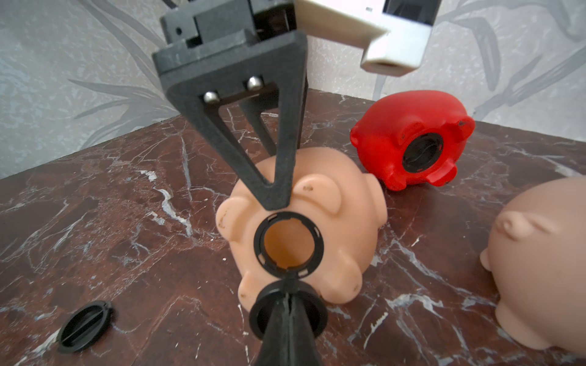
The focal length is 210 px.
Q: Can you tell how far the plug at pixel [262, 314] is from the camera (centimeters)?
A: 9.1 centimeters.
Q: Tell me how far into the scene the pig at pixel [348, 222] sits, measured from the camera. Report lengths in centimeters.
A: 12.6 centimeters.
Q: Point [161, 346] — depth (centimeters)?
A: 15.8 centimeters.
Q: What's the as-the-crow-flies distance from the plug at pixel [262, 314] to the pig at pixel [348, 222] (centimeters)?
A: 6.8 centimeters.
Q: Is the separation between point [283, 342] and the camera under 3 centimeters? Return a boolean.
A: False
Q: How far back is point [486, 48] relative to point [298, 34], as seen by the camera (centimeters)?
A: 27.4 centimeters.
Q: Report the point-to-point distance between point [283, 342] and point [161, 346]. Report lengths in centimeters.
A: 14.8 centimeters.
